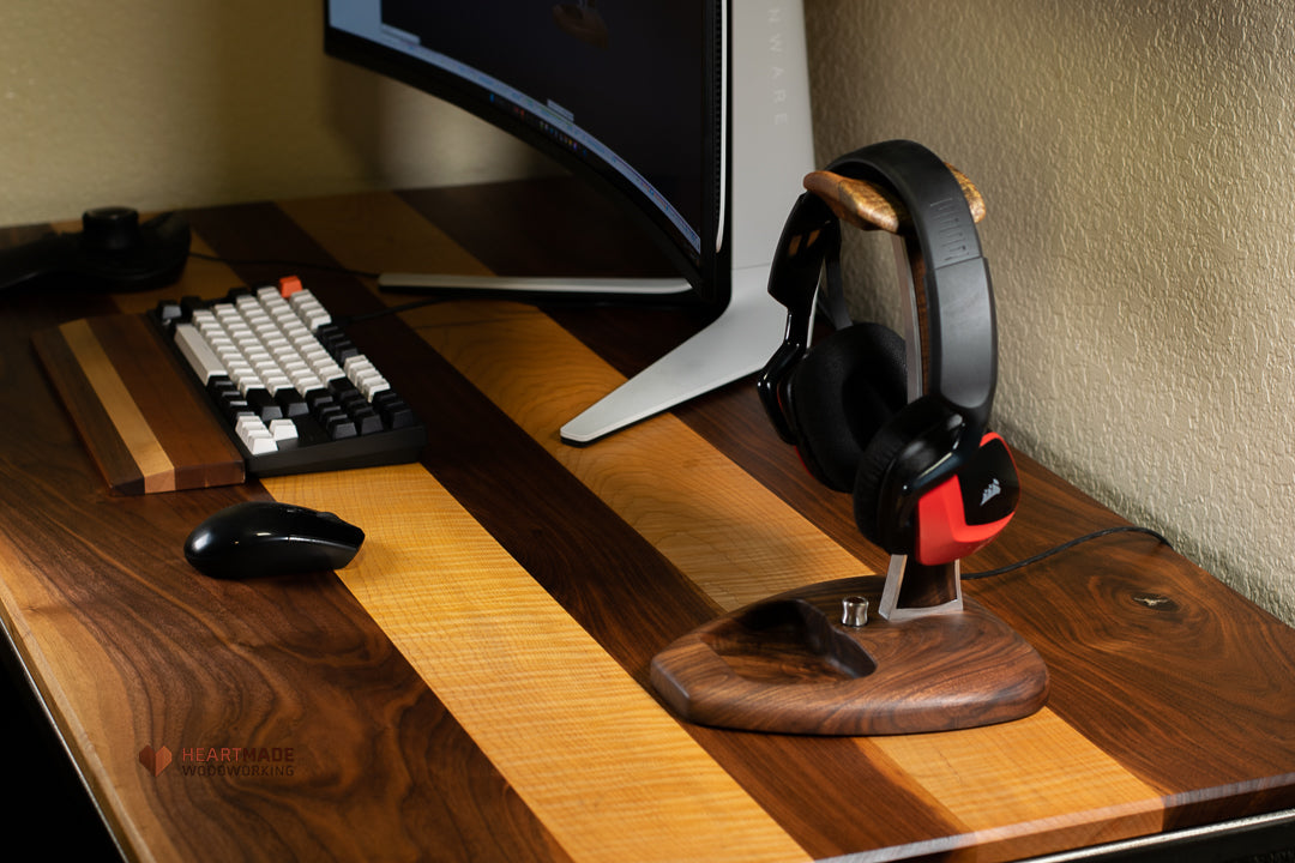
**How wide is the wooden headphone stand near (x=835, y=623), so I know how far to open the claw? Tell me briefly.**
To fit around the wooden headphone stand near (x=835, y=623), the fingers should spread 19.9 cm.

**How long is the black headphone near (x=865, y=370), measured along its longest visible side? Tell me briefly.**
At its longest, the black headphone near (x=865, y=370) measures roughly 21.3 cm.

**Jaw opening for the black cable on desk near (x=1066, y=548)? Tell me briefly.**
The real-world width of the black cable on desk near (x=1066, y=548) is close to 0.5 cm.

